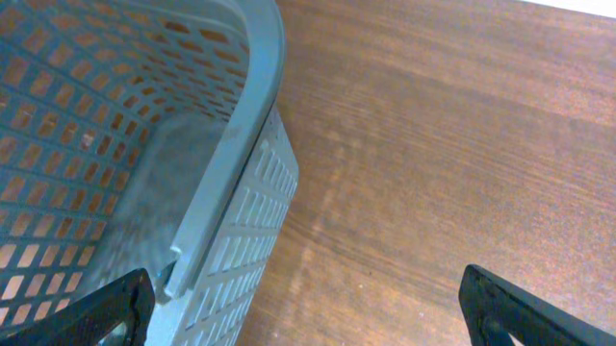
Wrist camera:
The separation between the fingertips and the basket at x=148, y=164 measures 16.4 inches.
